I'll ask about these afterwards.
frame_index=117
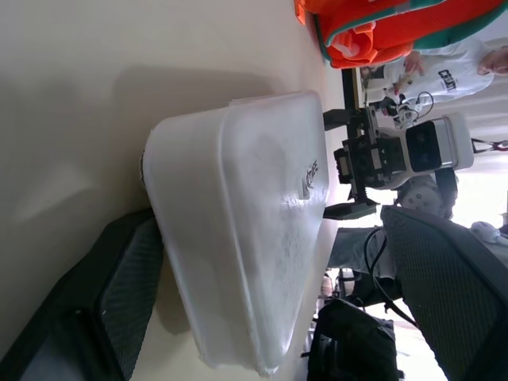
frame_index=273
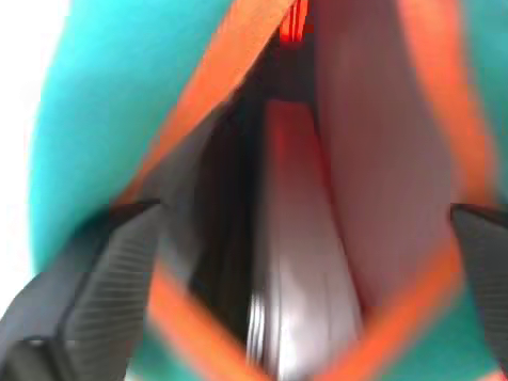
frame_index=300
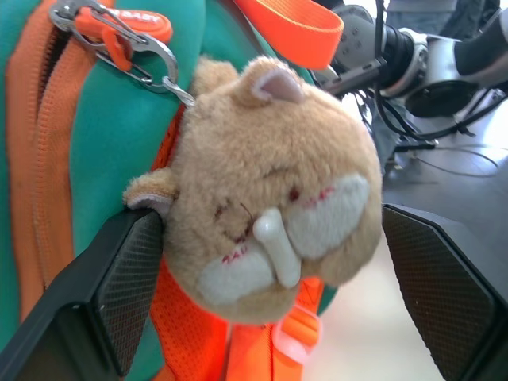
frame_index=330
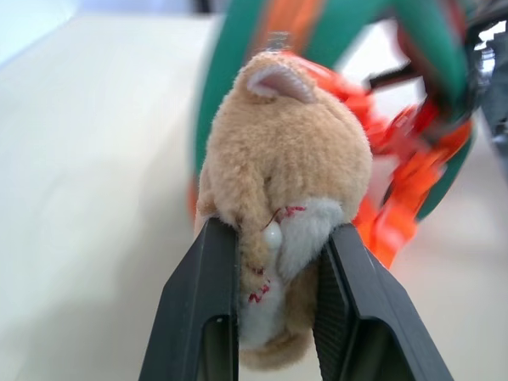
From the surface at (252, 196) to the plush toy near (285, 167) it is 1.0 cm.
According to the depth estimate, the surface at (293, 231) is 7.3 cm from the camera.
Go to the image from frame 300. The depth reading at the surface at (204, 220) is 8.8 cm.
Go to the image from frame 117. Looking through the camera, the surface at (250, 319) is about 8.2 cm away.
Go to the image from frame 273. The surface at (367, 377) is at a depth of 10.5 cm.
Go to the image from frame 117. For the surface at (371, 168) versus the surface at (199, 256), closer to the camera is the surface at (199, 256).
